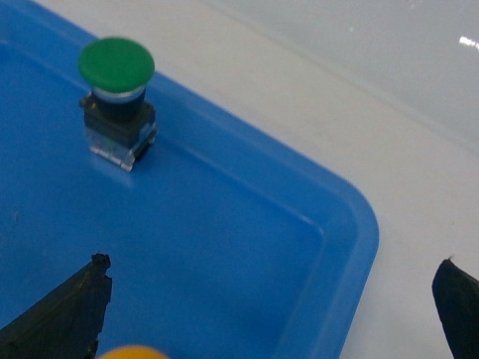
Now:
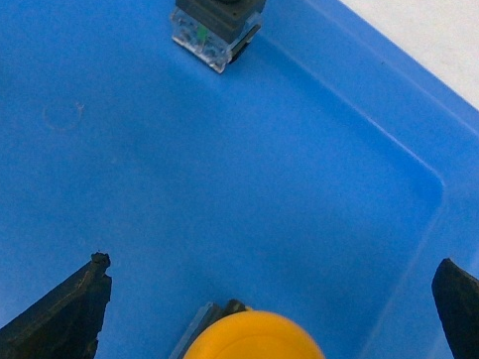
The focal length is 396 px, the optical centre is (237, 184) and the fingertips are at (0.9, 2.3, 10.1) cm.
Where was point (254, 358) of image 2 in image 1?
out of view
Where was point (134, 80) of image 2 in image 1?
[59, 186]
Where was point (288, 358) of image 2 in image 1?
out of view
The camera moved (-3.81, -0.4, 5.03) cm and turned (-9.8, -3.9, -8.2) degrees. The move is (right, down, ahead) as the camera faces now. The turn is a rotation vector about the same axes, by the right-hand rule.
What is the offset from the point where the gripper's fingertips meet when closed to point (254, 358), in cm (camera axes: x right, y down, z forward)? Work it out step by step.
In image 1: out of view, so can't triangulate
Depth ≈ 9.1 cm
Right of the camera = (x − centre x) × depth ÷ focal length = (254 − 237) × 9.1 ÷ 396 = 0.4 cm
Down from the camera = (y − centre y) × depth ÷ focal length = (358 − 184) × 9.1 ÷ 396 = 4.0 cm
From the fingertips = (right, down, depth) − fingertips = (0.4, 4.0, 9.1) − (0.9, 2.3, 10.1) = (-0.5, 1.7, -1.0) cm
Is that point where the fingertips would close? yes
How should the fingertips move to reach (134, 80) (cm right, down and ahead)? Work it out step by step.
In image 1: (59, 186)
Lens distortion: small
Without the rotation = (59, 186) rotated by (9.8, 3.9, 8.2) degrees = (94, 95)
Parallax in x = 94 − 134 = -40 px
Pixels from centre = 94 − 237 = -143 px
Depth = (focal length × move right − pixels from centre × move ahead) ÷ parallax = (396 × (-3.81) − (-143) × 5.03) ÷ (-40) = (-1508.76 − (-719.29)) ÷ (-40) = -789.47 ÷ (-40) = 19.7 cm
Right of the camera = (x − centre x) × depth ÷ focal length = (134 − 237) × 19.7 ÷ 396 = -5.1 cm
Down from the camera = (y − centre y) × depth ÷ focal length = (80 − 184) × 19.7 ÷ 396 = -5.2 cm
From the fingertips = (right, down, depth) − fingertips = (-5.1, -5.2, 19.7) − (0.9, 2.3, 10.1) = (-6.0, -7.5, 9.6) cm
Is that point where the fingertips would close? no
